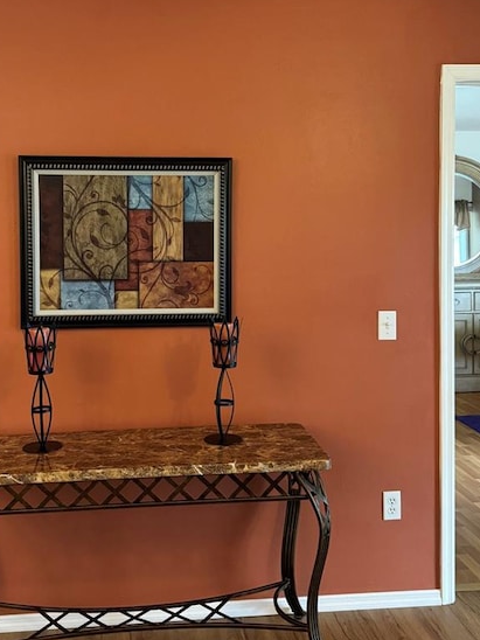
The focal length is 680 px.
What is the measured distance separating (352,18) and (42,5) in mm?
1160

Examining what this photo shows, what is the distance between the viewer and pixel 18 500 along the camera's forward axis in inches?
91.8

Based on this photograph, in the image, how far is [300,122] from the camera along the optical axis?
258 centimetres

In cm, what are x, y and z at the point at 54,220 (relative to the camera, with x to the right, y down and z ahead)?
(-68, -36, 244)

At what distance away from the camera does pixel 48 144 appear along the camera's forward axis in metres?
2.42

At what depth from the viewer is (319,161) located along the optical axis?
8.57 ft

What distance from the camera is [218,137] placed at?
253cm

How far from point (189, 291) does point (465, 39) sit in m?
1.45

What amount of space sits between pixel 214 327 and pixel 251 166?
64 cm

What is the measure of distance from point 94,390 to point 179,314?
424 millimetres

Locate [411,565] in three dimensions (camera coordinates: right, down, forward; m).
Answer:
(0.67, 0.96, 2.84)

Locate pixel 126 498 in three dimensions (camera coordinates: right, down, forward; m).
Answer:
(-0.42, 0.66, 2.59)

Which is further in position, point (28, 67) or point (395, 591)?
point (395, 591)

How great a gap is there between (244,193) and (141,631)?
65.9 inches

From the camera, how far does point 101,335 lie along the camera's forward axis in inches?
99.6

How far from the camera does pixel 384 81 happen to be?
2609mm

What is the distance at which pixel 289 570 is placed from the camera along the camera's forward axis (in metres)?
2.65

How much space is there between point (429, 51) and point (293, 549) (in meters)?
1.95

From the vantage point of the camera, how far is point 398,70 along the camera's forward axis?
8.57 ft
